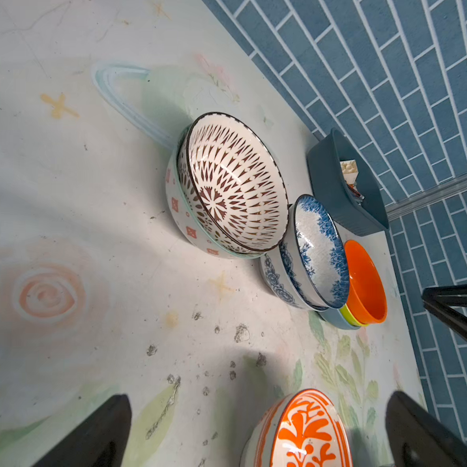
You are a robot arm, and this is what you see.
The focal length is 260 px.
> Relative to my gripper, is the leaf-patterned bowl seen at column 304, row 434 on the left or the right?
Right.
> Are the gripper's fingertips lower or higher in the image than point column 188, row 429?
Higher.
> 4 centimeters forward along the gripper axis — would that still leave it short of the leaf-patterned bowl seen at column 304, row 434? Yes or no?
Yes.
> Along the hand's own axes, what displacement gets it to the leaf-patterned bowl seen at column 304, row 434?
4.5 centimeters to the right, 17.3 centimeters down, 8.6 centimeters forward.
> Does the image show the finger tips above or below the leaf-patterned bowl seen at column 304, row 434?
Above.
